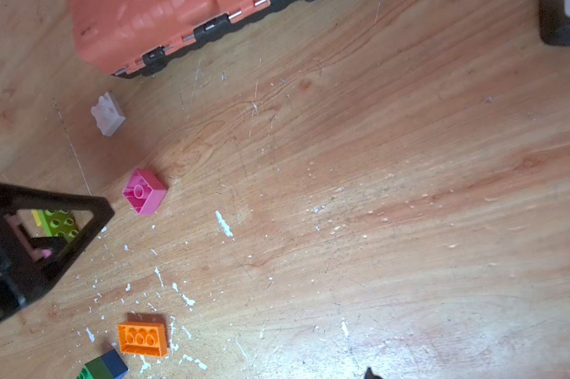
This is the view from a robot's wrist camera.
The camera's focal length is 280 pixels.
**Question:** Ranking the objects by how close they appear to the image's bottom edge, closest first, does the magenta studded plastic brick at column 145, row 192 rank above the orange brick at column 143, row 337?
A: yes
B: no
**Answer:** B

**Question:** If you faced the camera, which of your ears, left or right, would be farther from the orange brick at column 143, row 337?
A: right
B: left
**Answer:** B

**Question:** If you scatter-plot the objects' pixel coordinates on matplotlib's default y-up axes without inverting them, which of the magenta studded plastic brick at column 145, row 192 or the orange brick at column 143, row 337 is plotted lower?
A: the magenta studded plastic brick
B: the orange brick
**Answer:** A

